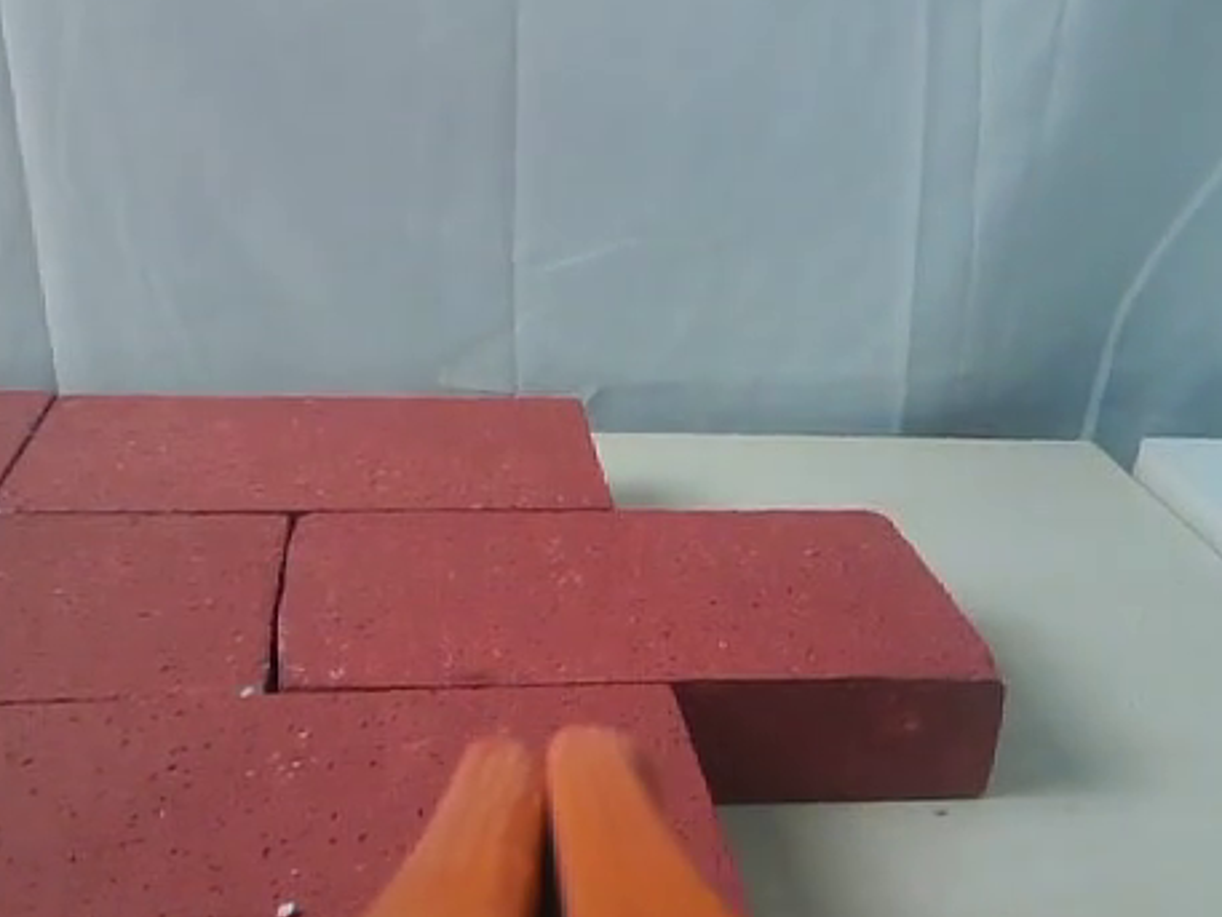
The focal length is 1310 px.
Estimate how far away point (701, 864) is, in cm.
33.6
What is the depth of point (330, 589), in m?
0.451
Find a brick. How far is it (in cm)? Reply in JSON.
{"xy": [832, 675], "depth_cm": 41.9}
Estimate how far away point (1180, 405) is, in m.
0.749
